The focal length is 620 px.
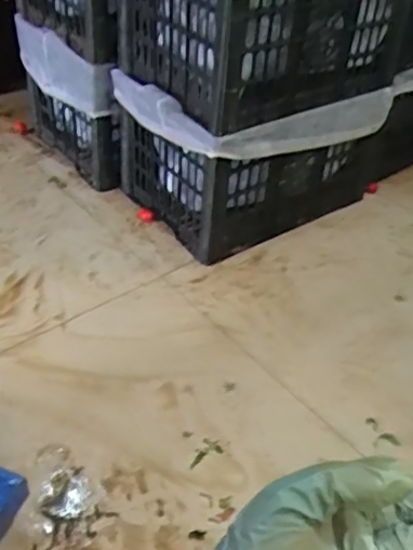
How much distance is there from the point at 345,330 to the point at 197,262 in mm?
311

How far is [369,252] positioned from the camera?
124.4cm

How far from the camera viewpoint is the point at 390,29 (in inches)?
46.10

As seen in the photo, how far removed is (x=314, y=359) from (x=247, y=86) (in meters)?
0.473

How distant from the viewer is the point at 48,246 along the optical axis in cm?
119.4

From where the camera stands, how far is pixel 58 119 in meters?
1.450

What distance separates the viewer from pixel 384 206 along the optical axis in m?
1.373

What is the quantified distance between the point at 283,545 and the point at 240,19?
84.9 cm

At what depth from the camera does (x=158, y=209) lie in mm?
1280

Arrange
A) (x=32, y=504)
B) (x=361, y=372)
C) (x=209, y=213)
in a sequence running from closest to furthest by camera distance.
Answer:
(x=32, y=504) < (x=361, y=372) < (x=209, y=213)

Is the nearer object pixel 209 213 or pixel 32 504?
pixel 32 504

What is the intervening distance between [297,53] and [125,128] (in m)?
0.407

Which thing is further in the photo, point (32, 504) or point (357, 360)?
point (357, 360)

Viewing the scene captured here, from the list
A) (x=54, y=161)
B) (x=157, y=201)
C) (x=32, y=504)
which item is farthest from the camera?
(x=54, y=161)

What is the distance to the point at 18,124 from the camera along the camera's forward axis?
161.0 cm

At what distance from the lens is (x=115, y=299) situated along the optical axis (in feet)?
3.614

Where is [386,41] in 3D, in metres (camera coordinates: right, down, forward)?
(0.352, -0.457, 1.181)

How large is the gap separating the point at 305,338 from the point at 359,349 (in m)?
0.094

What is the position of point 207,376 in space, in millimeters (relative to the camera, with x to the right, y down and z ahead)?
(1, 162, 995)

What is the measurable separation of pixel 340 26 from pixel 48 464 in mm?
859

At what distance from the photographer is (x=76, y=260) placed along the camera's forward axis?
117.4cm

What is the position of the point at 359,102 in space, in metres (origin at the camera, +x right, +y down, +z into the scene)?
(0.302, -0.342, 1.200)

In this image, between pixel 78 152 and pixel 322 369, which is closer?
pixel 322 369
